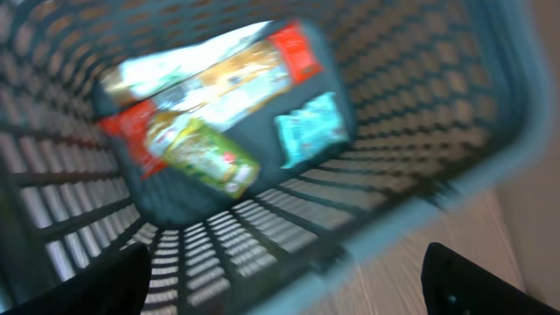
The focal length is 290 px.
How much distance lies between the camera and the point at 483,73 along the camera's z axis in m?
0.291

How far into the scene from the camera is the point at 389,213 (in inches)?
8.45

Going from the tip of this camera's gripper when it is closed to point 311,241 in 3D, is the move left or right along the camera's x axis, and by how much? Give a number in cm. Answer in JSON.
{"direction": "right", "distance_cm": 2.4}

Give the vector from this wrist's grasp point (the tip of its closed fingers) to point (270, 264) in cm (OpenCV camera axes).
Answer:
(-0.6, 4.5, 11.5)

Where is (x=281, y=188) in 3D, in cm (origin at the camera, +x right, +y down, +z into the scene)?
(0.1, 4.2, 39.4)

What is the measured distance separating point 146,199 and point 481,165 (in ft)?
1.222

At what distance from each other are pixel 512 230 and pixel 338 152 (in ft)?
1.641

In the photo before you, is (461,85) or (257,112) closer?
(461,85)

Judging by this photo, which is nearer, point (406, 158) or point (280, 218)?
point (280, 218)

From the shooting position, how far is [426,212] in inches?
8.33

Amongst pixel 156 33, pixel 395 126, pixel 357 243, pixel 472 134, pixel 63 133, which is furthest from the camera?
pixel 395 126

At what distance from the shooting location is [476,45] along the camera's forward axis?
0.947ft

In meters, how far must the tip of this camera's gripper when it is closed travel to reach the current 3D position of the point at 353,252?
0.115

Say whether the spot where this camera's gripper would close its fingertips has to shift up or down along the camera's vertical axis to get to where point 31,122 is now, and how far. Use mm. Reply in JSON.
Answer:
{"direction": "up", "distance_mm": 61}

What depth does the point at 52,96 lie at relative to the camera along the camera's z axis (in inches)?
10.14

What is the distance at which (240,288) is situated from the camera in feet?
0.643

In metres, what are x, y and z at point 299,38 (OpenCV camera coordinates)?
(0.029, -0.185, 0.441)

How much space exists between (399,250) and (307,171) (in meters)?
0.262

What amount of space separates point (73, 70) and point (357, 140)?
0.385 m

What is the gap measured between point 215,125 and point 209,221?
127 mm

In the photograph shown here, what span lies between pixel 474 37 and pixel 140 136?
0.392m

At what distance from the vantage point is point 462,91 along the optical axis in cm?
31.4

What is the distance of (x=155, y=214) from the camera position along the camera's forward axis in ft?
1.222

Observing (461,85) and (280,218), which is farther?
(461,85)

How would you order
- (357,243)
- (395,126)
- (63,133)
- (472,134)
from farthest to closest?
(395,126) → (472,134) → (63,133) → (357,243)

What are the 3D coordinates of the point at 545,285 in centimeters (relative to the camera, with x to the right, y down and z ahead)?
(56.3, 27.1, 59.9)

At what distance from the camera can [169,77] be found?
13.86 inches
